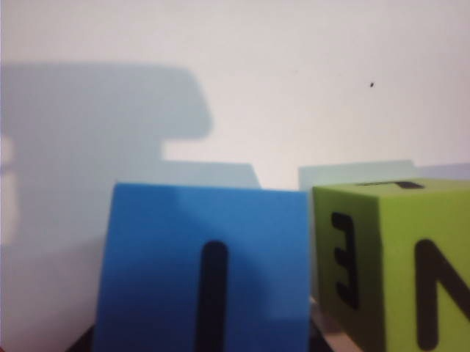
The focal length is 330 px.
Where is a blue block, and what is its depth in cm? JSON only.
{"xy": [165, 302], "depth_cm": 7.5}
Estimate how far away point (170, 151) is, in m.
0.13
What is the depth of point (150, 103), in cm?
12.5
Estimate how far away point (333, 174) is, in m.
0.14
